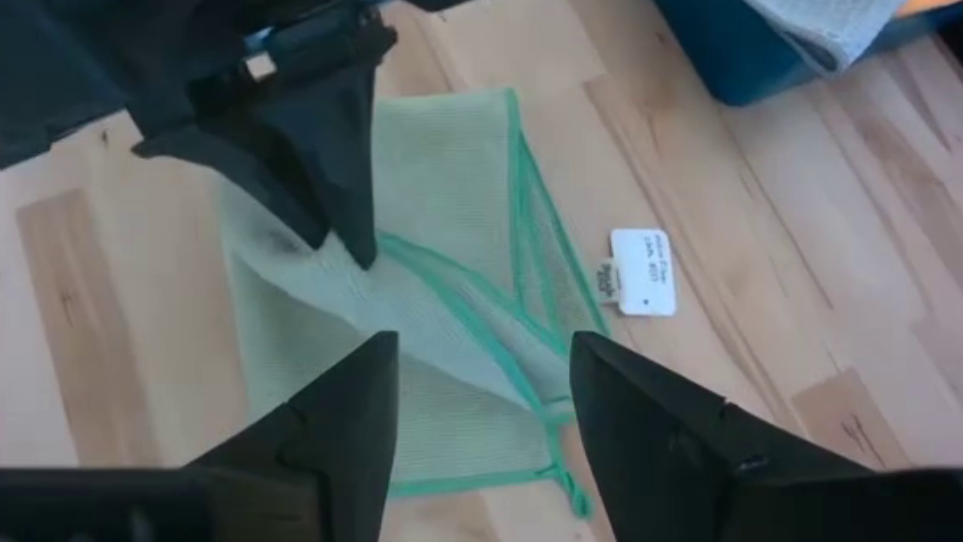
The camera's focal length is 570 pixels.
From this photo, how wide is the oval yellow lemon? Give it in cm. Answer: not in the image
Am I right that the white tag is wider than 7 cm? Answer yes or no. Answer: no
